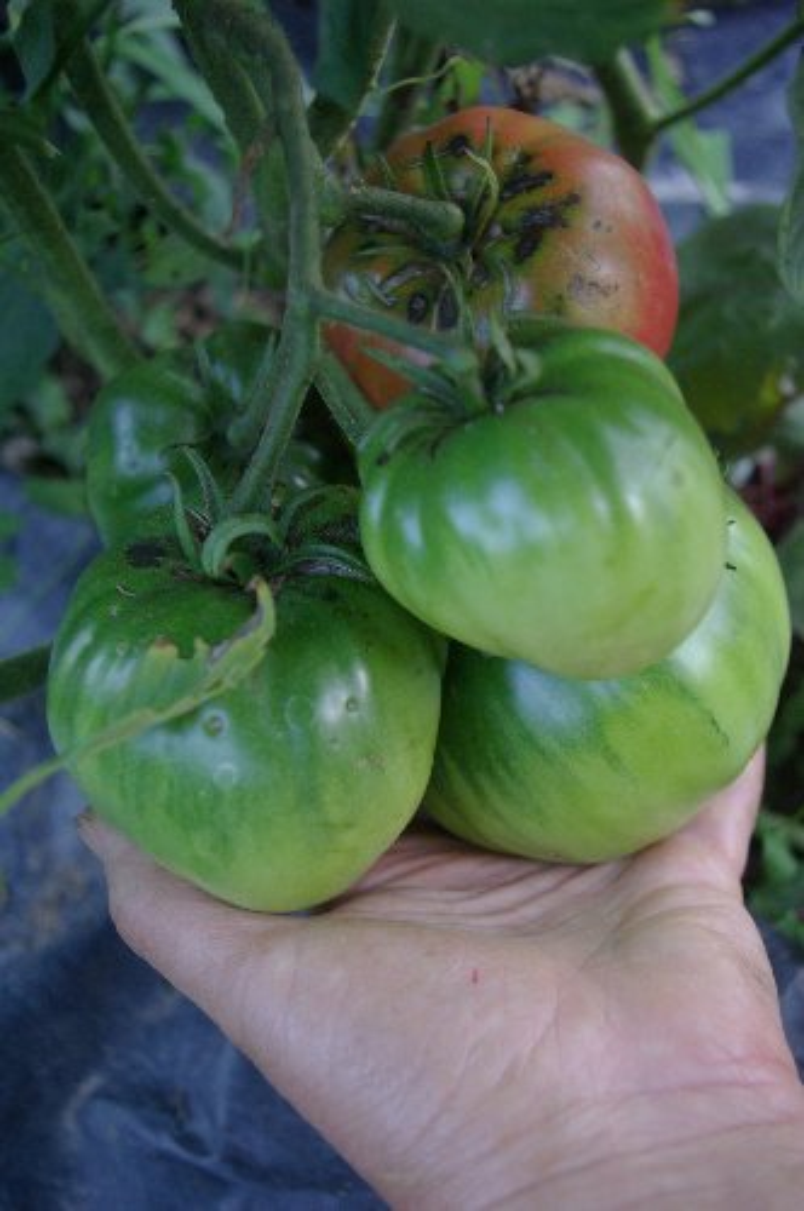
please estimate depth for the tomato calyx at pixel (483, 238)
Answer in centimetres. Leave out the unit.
46.2
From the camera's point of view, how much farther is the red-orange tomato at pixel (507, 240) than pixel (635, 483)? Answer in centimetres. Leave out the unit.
9.7
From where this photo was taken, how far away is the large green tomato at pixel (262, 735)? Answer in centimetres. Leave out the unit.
40.3
